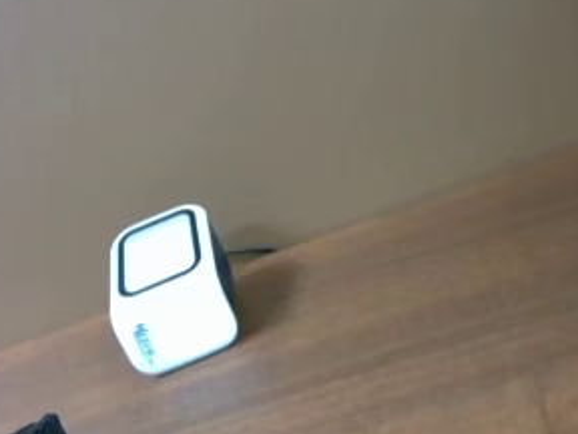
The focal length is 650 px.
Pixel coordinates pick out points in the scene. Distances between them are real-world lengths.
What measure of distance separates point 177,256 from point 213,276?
0.150 ft

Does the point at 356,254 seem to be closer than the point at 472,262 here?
No

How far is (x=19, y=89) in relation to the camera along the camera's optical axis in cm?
61.4

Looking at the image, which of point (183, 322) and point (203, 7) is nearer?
point (183, 322)

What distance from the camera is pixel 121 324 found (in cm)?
52.7

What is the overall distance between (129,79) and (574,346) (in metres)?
0.438

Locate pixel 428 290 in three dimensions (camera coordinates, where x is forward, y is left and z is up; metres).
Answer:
(0.482, -0.106, -0.055)

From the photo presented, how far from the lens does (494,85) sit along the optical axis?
58.2 cm

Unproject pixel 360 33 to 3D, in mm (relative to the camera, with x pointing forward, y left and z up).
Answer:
(572, -64, 162)

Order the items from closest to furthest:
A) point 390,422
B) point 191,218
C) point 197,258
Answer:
point 390,422 → point 197,258 → point 191,218

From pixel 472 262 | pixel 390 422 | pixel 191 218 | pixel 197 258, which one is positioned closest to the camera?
pixel 390 422

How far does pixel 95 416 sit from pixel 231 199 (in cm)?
22.9

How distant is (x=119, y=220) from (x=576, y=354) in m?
0.456

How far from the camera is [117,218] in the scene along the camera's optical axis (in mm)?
663

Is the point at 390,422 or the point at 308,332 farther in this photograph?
the point at 308,332

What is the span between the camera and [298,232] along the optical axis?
0.657m

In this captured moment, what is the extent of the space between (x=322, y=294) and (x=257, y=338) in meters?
0.065

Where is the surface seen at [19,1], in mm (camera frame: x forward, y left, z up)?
(582, 223, 181)

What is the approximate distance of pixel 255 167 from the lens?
0.632 m

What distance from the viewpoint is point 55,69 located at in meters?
0.605

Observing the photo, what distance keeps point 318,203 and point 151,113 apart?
0.175 m

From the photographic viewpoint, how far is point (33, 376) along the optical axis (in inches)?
25.27

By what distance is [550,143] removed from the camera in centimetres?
60.1
